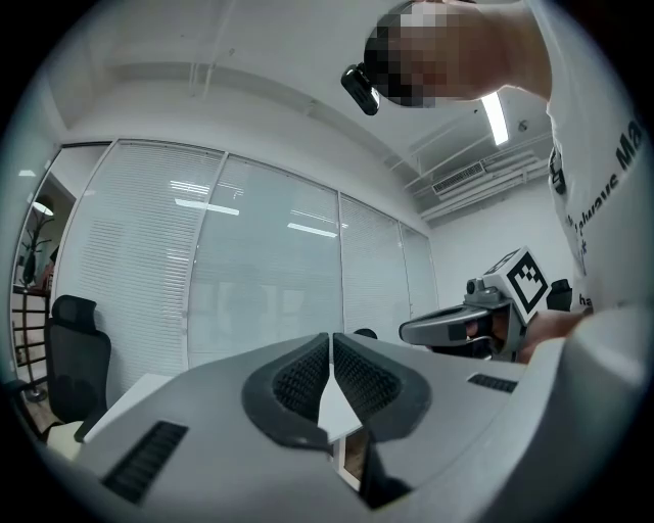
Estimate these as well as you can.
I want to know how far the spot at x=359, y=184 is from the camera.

1.78 m.

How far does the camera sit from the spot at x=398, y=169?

2.42 m.

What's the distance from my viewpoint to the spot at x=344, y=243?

1.41 m.

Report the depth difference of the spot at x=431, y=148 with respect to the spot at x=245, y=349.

1.09 m.

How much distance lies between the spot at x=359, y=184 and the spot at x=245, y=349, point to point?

1.99 m.

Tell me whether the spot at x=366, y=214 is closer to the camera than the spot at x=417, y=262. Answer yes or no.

Yes.

